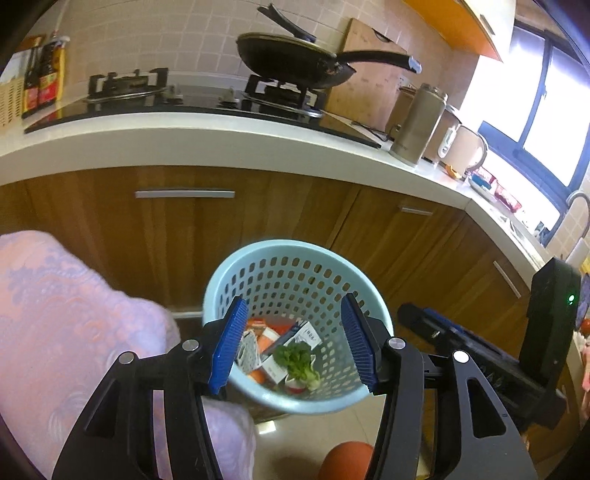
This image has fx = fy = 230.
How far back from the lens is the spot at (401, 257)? approximately 65.3 cm
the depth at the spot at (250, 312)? approximately 44.3 cm
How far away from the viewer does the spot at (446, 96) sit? approximately 31.6 cm
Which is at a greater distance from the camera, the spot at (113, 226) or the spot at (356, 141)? the spot at (356, 141)
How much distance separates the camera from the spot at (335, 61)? approximately 34.3 cm
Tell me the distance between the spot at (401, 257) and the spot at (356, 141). approximately 41.1 cm
